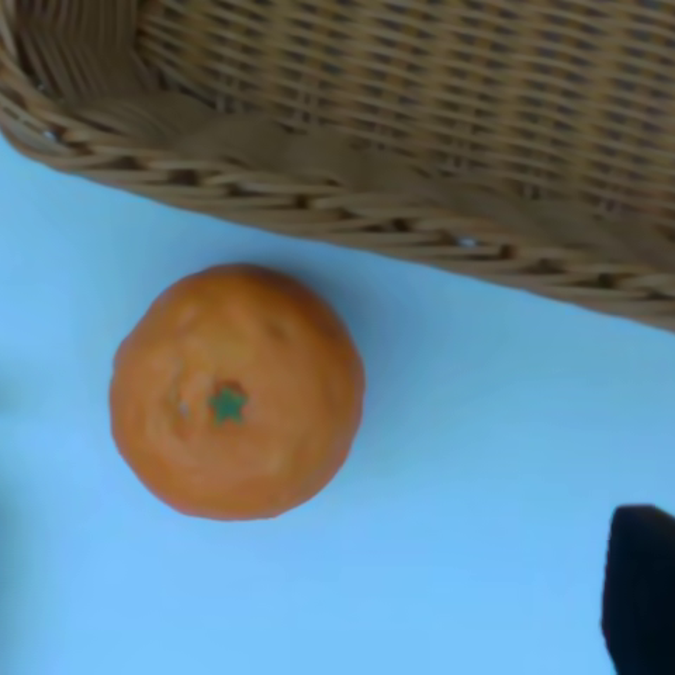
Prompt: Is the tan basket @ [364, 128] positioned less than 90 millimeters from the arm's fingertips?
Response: No

